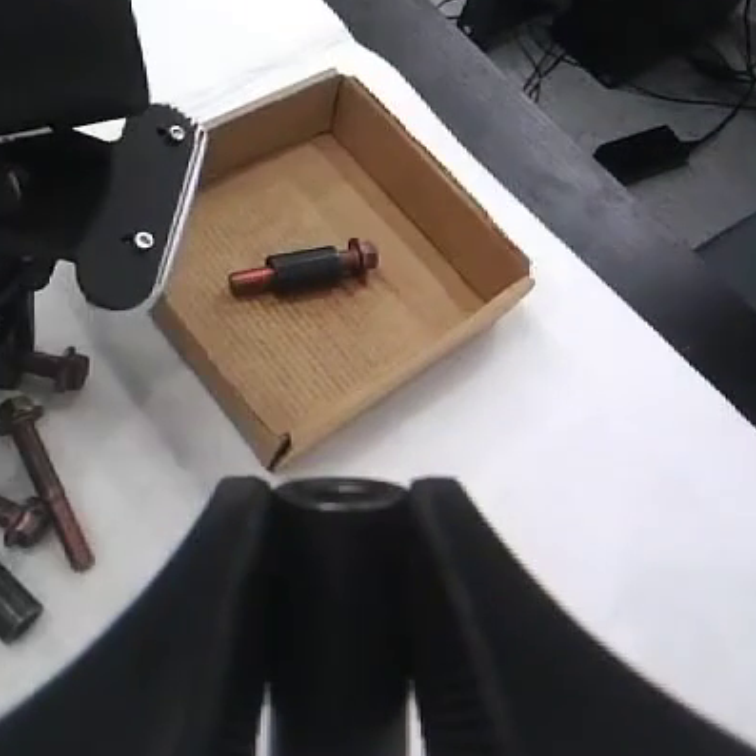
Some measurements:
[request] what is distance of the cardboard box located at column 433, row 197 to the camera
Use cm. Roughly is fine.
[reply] 48 cm from the camera.
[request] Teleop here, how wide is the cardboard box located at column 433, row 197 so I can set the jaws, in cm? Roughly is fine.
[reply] 16 cm, roughly.
